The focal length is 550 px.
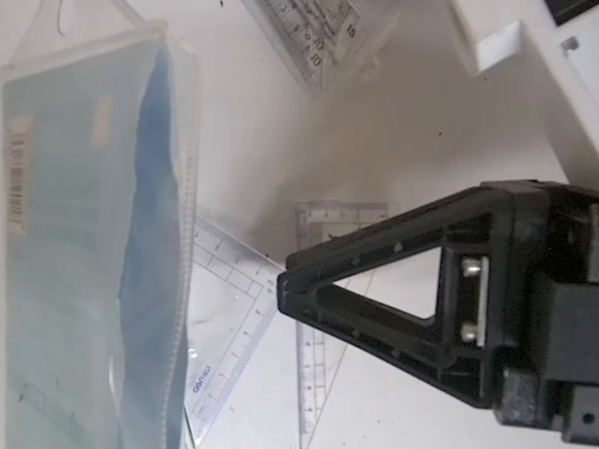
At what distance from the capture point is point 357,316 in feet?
0.730

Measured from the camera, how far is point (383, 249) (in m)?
0.221

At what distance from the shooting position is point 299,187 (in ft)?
0.914

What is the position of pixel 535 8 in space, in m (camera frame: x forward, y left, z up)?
(0.198, -0.065, 0.058)

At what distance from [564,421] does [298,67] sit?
0.178 m

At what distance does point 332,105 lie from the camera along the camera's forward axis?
0.970ft

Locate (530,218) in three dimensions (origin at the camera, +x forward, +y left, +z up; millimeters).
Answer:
(204, -69, 0)

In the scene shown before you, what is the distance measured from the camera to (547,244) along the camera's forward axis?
0.204m

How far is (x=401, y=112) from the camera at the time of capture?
325 mm

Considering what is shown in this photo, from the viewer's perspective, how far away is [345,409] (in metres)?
0.285

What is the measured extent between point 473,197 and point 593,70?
45 mm

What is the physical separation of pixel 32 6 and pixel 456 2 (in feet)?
0.491

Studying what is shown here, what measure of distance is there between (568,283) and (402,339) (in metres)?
0.054

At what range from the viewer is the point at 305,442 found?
0.880ft

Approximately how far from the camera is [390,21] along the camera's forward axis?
0.325 metres

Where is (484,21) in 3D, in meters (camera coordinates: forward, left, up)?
(0.198, -0.051, 0.056)

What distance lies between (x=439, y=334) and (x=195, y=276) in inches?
3.86

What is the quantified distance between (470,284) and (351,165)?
0.339ft
